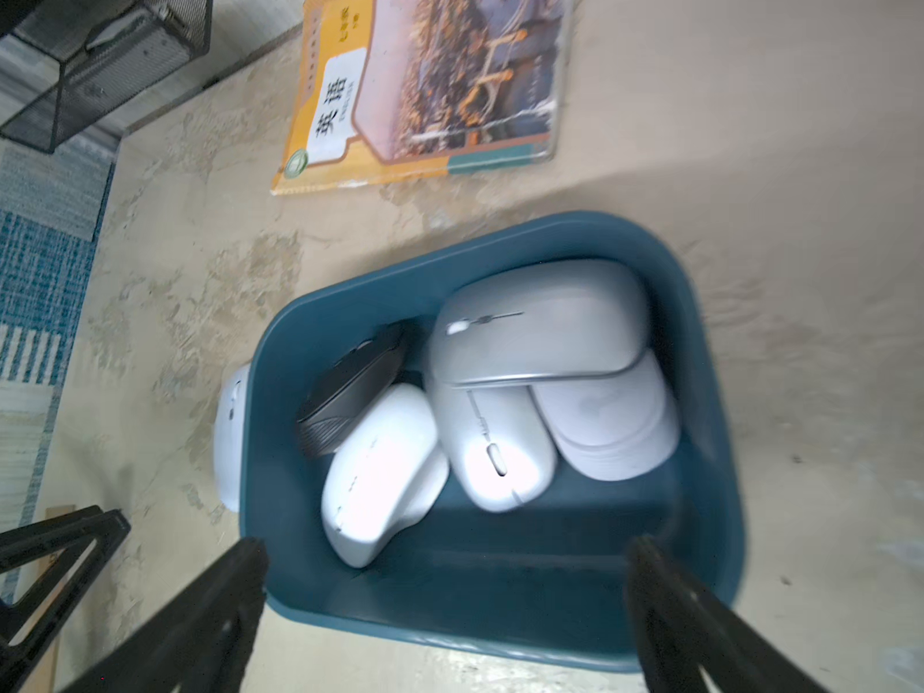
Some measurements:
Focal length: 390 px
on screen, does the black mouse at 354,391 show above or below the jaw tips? above
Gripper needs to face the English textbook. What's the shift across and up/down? 1.9 centimetres to the left and 11.6 centimetres up
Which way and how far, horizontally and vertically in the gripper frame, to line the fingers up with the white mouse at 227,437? 17.6 centimetres to the left and 11.4 centimetres down
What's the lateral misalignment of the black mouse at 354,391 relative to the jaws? 5.6 centimetres to the left
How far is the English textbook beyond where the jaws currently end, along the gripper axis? 28.6 centimetres
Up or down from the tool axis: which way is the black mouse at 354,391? down
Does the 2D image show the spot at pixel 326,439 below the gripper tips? no
